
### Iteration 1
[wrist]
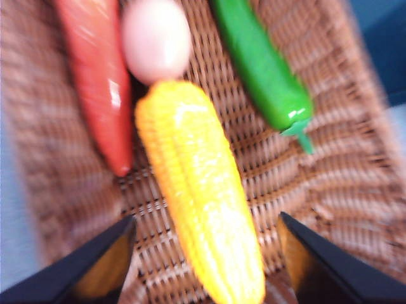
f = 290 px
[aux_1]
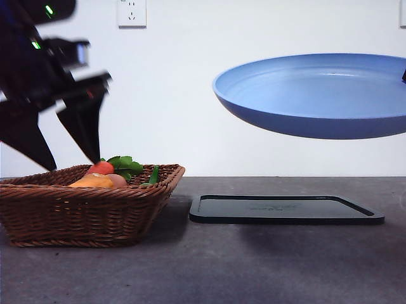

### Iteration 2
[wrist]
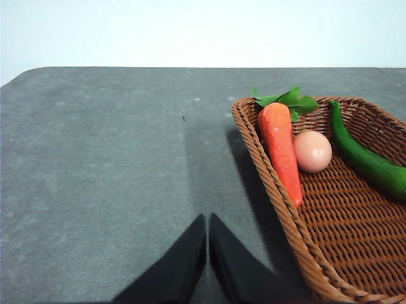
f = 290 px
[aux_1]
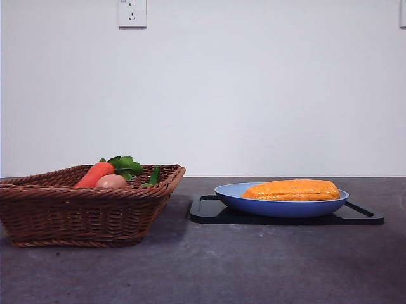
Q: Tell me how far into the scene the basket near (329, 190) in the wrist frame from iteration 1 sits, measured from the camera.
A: Close to 201mm.
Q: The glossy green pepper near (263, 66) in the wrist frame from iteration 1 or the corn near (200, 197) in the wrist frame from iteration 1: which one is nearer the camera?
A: That's the corn.
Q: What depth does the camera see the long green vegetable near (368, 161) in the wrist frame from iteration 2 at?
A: Somewhere near 324mm.
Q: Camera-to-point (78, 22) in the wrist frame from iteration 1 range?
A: Somewhere near 163mm.
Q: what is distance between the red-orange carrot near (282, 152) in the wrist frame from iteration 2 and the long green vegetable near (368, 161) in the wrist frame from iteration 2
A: ~98mm
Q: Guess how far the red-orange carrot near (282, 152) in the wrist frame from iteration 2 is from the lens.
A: It's roughly 316mm from the lens.
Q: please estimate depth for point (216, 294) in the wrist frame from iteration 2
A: Depth: 224mm.
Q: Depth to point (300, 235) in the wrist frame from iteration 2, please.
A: Maybe 194mm.
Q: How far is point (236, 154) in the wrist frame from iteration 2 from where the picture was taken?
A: Depth: 392mm.
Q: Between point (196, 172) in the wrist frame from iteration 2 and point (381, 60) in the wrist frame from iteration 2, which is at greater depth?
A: Farther: point (381, 60) in the wrist frame from iteration 2
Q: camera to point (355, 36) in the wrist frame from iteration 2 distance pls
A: It's about 720mm away.
